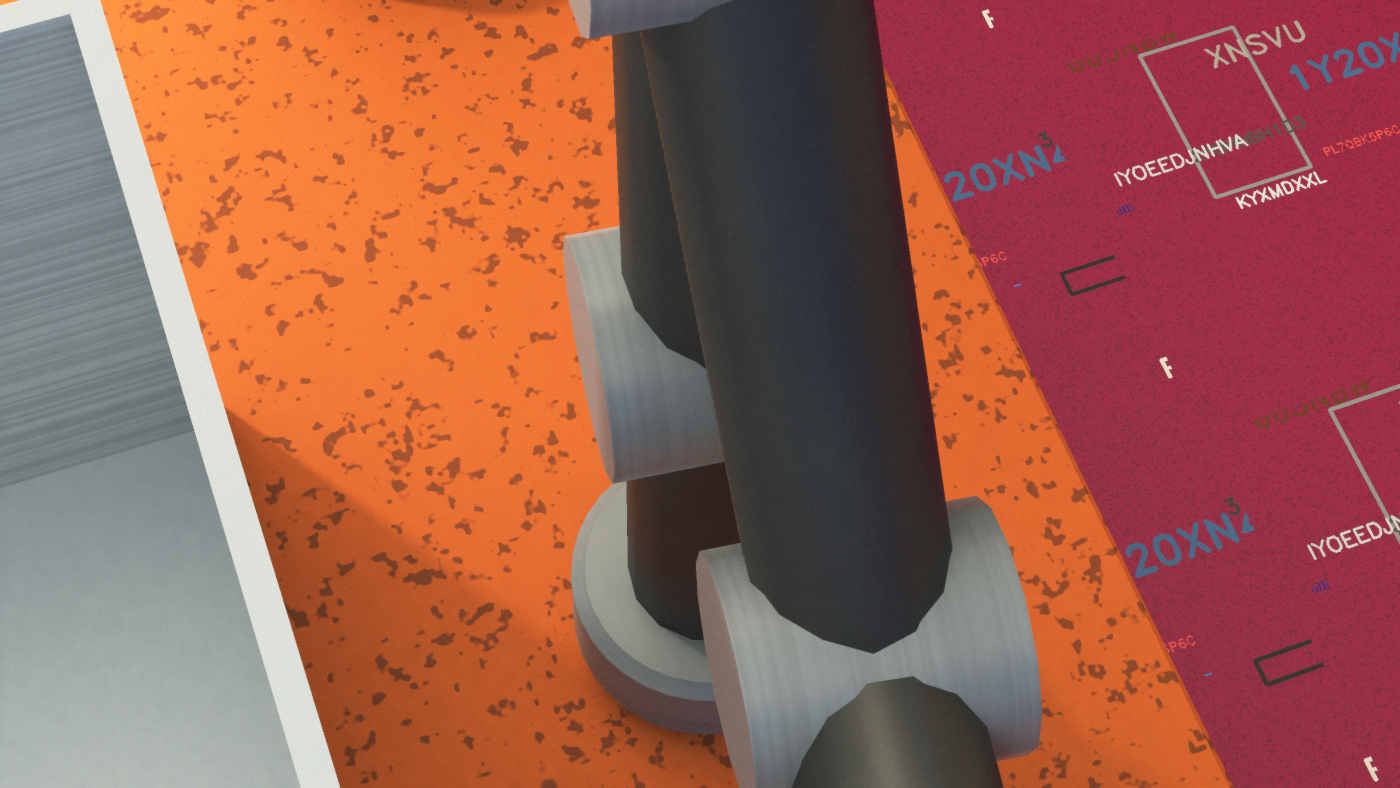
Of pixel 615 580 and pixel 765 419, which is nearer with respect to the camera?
pixel 765 419

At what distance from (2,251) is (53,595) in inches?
5.26

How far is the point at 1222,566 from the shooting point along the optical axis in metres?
1.51

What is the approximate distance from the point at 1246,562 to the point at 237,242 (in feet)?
2.60

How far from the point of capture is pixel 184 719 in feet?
2.61

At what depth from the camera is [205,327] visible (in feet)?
2.81

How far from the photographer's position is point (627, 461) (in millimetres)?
643

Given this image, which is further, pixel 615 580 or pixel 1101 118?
pixel 1101 118

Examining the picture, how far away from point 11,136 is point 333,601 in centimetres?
19.6

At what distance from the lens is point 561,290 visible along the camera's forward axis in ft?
2.84

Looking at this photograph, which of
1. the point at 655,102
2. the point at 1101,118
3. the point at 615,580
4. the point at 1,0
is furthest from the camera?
the point at 1101,118

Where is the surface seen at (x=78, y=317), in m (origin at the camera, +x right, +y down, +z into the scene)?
(-0.173, -0.021, 0.761)

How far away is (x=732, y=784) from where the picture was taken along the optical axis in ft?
2.60

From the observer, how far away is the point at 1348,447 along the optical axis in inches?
60.83

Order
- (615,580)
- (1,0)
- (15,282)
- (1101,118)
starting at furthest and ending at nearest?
1. (1101,118)
2. (1,0)
3. (615,580)
4. (15,282)

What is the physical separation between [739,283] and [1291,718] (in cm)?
99.1

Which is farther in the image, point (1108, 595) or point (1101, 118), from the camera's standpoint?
point (1101, 118)

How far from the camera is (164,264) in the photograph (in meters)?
0.61

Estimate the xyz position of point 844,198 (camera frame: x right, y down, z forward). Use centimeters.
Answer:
(2.8, -3.8, 53.7)

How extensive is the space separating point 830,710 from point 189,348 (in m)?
0.16

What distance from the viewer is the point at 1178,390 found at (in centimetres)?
156.0

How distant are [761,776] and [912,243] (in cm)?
31.1

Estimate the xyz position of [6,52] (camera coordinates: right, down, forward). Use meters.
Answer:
(-0.165, -0.081, 0.650)
